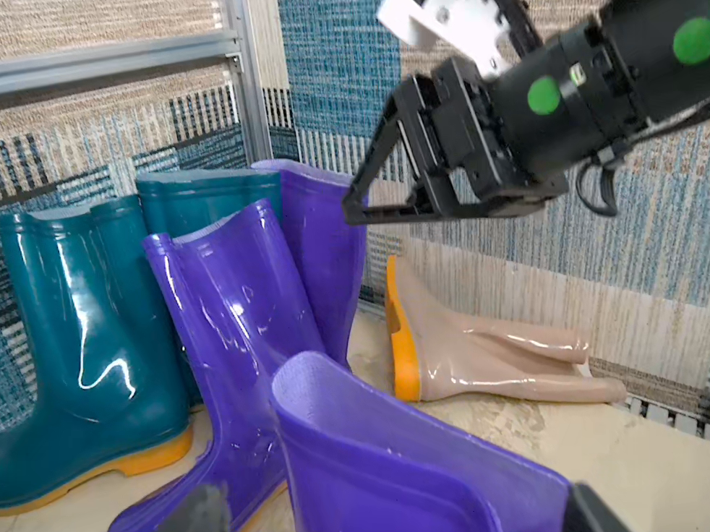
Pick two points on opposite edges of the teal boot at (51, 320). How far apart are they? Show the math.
Physical size ≈ 26.7 cm
Edge pixels: (36, 212), (74, 485)
Size in pixels = √((74 - 36)² + (485 - 212)²) = 276 px
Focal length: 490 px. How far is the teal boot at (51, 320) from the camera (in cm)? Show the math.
Depth = focal length × physical size / size in pixels = 490 × 26.7 / 276 = 47.4 cm
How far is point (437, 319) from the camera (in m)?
0.653
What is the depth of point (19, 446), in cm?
49.2
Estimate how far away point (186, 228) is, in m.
0.516
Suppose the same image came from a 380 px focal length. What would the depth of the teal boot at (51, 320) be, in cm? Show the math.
Depth = focal length × physical size / size in pixels = 380 × 26.7 / 276 = 36.8 cm
